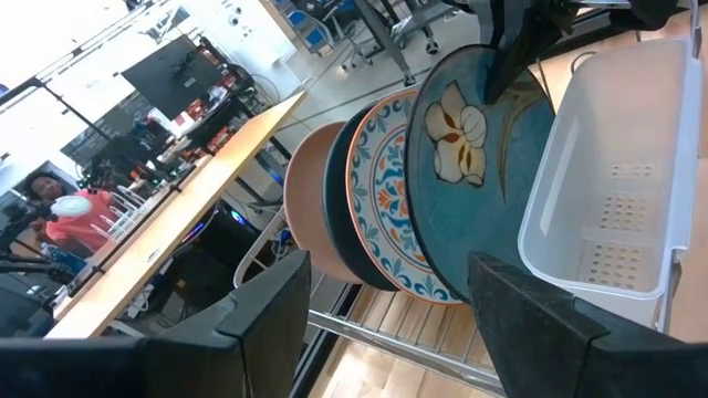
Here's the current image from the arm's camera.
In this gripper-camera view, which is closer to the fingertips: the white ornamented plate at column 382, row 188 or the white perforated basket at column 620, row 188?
The white ornamented plate
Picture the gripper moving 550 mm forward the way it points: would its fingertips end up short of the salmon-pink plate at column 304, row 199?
No
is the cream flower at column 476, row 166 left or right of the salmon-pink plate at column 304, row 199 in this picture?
Right
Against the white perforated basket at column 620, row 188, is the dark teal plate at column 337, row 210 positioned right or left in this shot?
Left
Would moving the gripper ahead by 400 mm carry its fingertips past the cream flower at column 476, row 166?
Yes
